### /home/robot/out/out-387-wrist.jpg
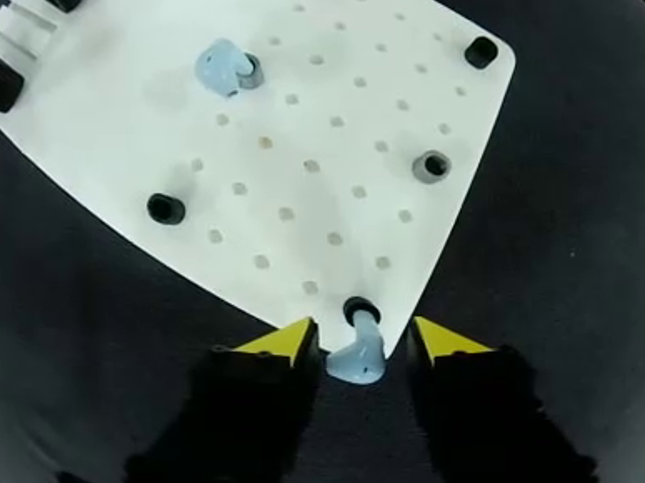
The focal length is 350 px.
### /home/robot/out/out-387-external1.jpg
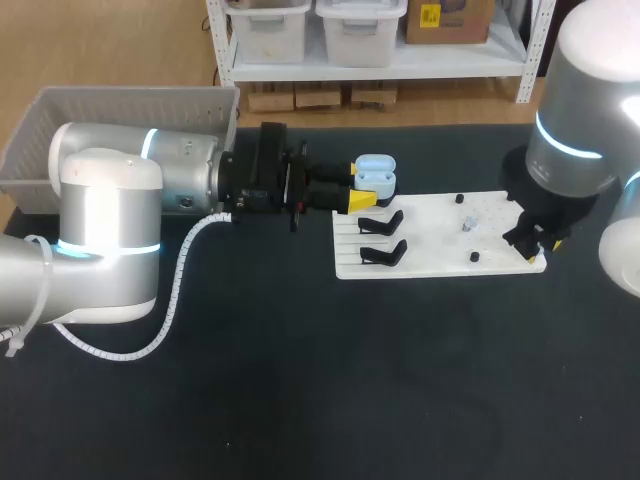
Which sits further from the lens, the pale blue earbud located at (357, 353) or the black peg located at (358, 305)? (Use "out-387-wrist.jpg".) the black peg
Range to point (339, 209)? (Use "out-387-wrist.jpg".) about 5.2 inches
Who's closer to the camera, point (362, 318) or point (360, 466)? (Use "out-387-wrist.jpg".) point (362, 318)
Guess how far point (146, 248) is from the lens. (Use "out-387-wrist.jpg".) about 5.0 inches
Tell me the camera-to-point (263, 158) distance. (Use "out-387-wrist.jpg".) about 5.1 inches
